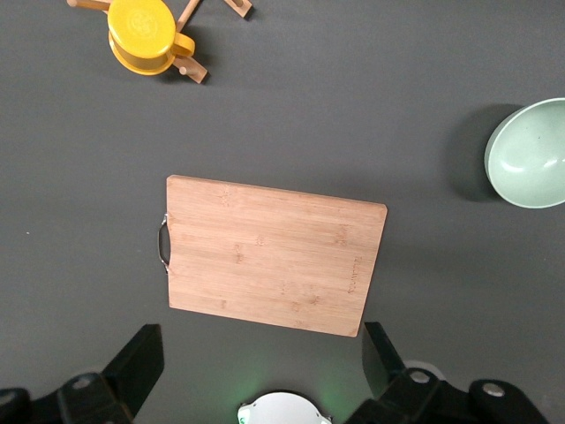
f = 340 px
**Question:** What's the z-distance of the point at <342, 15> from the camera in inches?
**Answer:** 16.8 in

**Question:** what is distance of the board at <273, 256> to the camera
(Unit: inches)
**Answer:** 21.3 in

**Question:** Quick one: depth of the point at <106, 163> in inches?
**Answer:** 20.8 in

